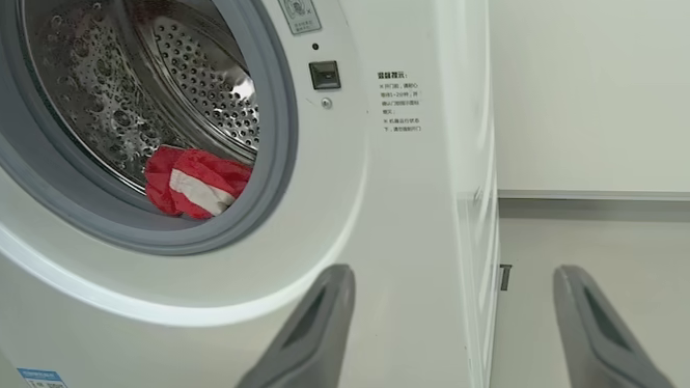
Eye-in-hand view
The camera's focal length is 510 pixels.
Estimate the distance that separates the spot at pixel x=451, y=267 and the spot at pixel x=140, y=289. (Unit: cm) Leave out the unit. 33.1
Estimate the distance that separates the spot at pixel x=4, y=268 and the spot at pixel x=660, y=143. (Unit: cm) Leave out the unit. 96.6
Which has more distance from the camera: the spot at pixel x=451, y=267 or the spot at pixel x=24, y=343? spot at pixel x=24, y=343
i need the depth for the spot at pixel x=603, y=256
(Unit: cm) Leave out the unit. 85.9
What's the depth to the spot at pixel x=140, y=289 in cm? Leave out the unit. 56.0
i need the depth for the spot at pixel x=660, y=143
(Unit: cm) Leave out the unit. 84.7
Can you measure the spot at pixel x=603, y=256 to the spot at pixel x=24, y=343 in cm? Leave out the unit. 86.4
